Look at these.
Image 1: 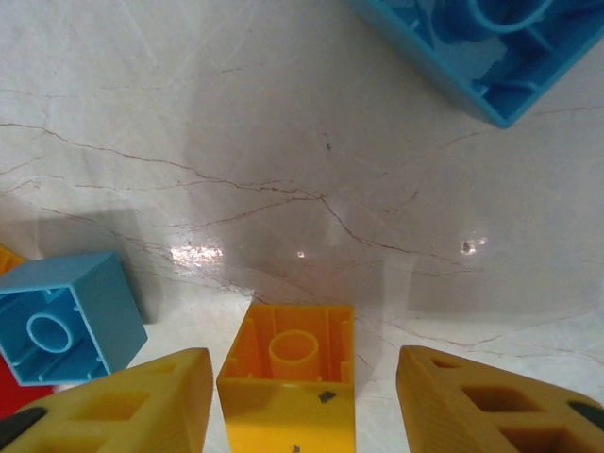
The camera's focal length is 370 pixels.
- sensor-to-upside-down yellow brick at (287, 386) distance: 8.3 cm
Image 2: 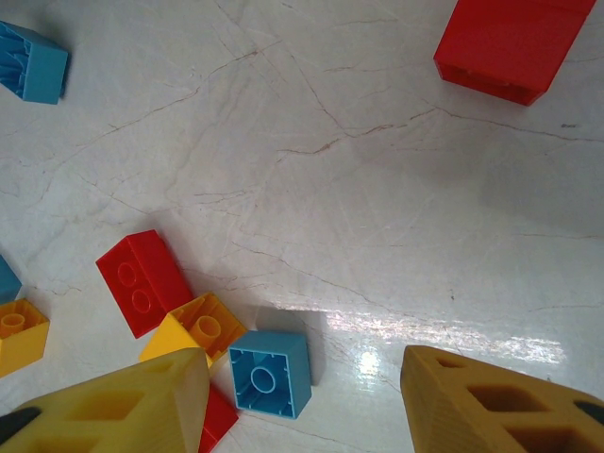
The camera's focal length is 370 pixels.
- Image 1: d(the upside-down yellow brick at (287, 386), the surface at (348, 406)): 1.4 cm
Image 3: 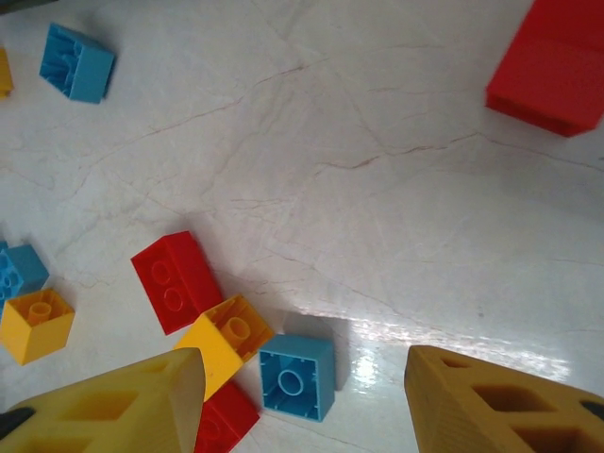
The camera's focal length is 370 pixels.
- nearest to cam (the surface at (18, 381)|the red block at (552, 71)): The red block at (552, 71)
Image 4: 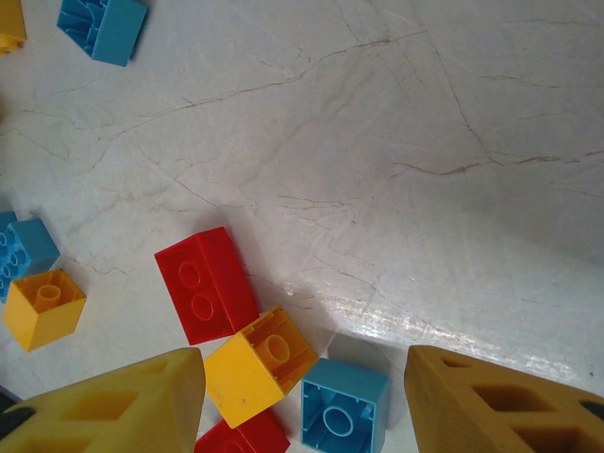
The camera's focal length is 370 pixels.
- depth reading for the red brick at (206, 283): 16.9 cm
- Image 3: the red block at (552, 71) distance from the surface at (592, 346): 10.2 cm
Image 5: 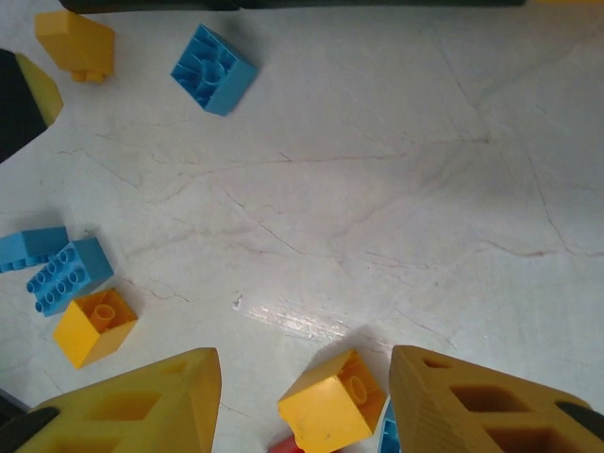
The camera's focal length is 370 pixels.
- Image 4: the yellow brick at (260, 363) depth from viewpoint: 14.8 cm
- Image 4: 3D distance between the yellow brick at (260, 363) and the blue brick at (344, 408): 3.8 cm
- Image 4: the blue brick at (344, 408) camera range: 14.5 cm
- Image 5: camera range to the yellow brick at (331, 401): 17.2 cm
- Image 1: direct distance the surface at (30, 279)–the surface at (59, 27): 6.5 cm
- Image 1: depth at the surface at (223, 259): 10.9 cm
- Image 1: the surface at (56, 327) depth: 10.3 cm
